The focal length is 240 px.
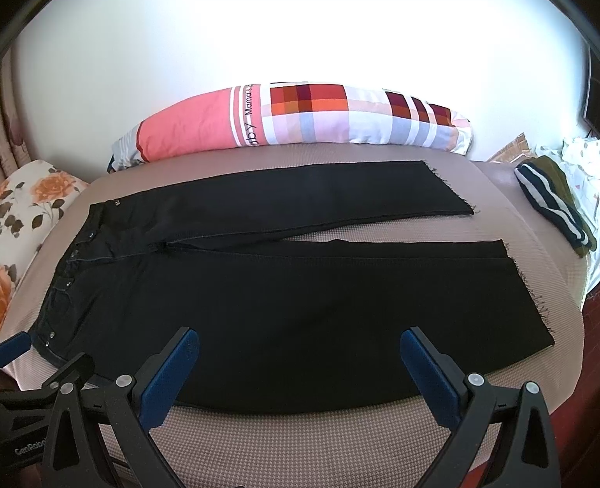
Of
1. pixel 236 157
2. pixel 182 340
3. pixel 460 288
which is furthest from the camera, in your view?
pixel 236 157

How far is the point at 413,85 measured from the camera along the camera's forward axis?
1.602 ft

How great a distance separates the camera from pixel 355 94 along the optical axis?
0.466 metres

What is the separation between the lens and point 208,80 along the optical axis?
0.492 metres

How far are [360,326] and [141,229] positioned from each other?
1.108 feet

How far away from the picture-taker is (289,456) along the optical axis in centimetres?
13.0

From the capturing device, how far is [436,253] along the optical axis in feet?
0.923

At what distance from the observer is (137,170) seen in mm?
537

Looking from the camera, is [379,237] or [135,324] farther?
[379,237]

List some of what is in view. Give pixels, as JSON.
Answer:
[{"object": "dark striped garment", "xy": [554, 205]}]

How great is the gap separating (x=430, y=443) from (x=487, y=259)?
260 mm

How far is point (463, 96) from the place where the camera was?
1.593 feet

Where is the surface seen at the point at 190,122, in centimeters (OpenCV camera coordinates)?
(-27.1, -30.7, 50.0)

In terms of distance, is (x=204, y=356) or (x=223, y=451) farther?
(x=204, y=356)

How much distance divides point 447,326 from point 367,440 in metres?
0.142

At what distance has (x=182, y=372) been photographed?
8.4 cm

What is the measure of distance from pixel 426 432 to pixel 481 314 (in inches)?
5.97

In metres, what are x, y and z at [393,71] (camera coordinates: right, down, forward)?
(0.239, -0.451, 0.470)
